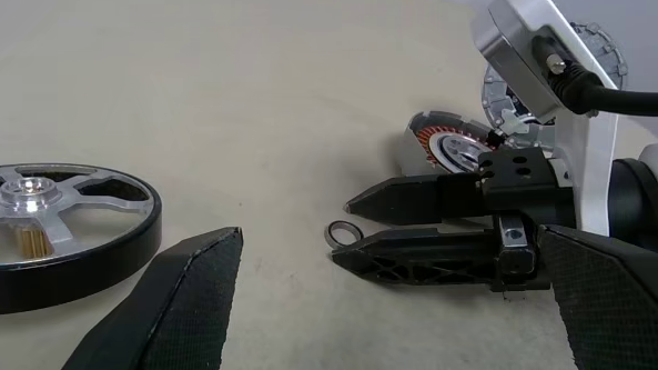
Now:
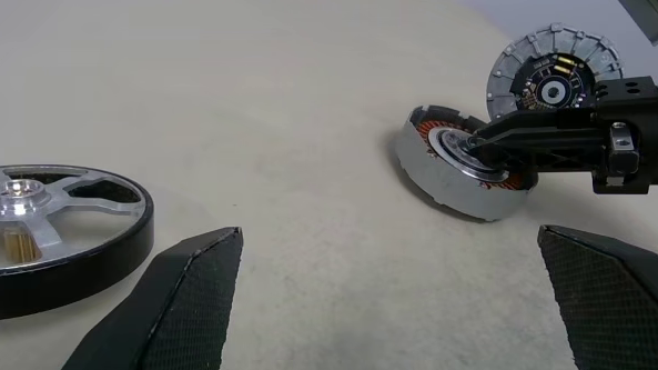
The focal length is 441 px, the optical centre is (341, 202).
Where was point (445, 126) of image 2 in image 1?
[447, 131]
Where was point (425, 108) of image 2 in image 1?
[426, 114]
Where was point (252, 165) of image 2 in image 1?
[257, 165]
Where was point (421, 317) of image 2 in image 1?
[423, 316]
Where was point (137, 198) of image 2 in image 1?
[145, 196]
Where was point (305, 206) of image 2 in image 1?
[310, 206]
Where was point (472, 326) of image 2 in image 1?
[474, 325]
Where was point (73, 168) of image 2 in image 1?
[83, 167]
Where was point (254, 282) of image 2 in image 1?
[259, 280]
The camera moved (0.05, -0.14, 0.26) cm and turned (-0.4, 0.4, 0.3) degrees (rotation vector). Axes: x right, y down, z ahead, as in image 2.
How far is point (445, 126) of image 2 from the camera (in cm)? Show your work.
Same point in image 1: (447, 131)
Lens distortion: small
With the camera's turn undone = (447, 131) rotated by (0.4, -0.4, -0.3) degrees = (443, 127)
Shift in x = 443 − 445 = -2 px, too small to triangulate
Estimated depth ≈ 28.1 cm
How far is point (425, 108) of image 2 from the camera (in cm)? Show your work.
Same point in image 1: (426, 114)
Lens distortion: small
With the camera's turn undone = (426, 114) rotated by (0.4, -0.4, -0.3) degrees = (422, 110)
Shift in x = 422 − 425 = -3 px, too small to triangulate
Estimated depth ≈ 28.1 cm
